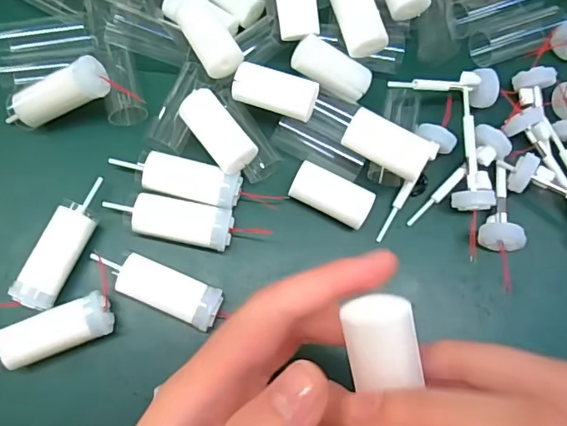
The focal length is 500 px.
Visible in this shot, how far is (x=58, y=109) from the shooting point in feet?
0.82

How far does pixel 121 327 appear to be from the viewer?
25.0 cm

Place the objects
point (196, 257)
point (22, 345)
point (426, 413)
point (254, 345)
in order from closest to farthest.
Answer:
point (426, 413), point (254, 345), point (22, 345), point (196, 257)

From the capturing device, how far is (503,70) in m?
0.29

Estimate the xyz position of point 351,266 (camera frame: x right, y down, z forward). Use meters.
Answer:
(0.022, 0.017, 0.164)

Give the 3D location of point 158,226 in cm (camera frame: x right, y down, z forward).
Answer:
(-6.2, 0.7, 24.1)

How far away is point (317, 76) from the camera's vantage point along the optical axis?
0.852 feet

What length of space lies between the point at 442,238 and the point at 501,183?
44 mm

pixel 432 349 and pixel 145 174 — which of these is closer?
pixel 432 349

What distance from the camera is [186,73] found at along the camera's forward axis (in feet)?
0.86

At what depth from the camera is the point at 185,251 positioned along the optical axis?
0.836 feet

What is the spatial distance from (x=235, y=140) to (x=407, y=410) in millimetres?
146

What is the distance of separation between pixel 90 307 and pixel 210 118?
0.11 m

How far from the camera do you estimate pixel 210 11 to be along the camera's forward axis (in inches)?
9.79

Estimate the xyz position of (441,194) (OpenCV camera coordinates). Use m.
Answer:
(0.082, -0.010, 0.265)

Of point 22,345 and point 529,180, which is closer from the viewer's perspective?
point 22,345

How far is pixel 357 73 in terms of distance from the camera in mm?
264

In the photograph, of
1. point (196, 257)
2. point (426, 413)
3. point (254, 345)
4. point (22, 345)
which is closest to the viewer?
point (426, 413)

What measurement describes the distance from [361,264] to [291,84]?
11.5 centimetres

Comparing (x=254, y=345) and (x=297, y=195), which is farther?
(x=297, y=195)

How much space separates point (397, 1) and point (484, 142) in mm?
87

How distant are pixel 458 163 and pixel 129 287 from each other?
179 millimetres

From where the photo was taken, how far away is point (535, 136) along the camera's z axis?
0.27 m
